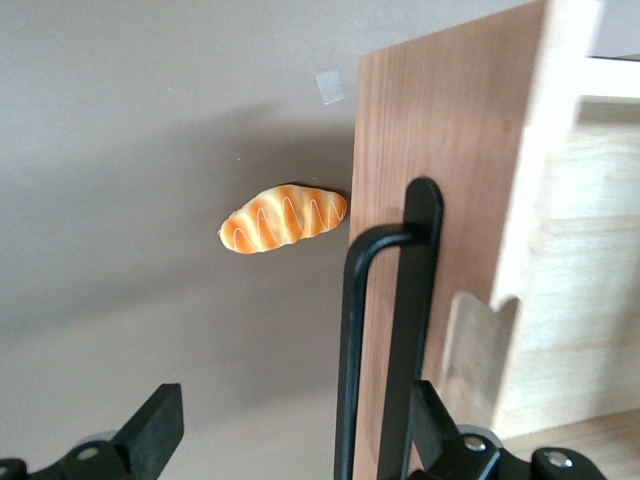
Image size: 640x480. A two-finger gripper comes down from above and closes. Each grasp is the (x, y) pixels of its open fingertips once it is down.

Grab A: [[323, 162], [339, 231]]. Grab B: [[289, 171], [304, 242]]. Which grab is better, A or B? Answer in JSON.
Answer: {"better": "B", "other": "off_balance"}

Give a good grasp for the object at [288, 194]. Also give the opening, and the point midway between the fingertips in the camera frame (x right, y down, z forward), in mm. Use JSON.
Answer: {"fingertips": [[273, 175], [292, 245]], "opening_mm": 80, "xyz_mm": [-42, -36, 414]}

